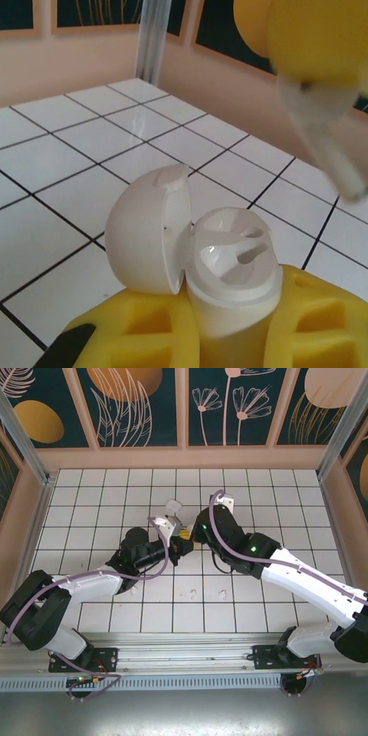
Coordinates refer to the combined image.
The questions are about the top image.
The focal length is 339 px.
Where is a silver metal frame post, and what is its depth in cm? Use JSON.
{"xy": [156, 18], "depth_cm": 72.5}
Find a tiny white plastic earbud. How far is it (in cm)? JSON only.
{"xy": [320, 133], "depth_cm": 7.5}
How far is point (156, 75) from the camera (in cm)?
79.1
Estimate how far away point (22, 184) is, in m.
0.40
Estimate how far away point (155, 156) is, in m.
0.52
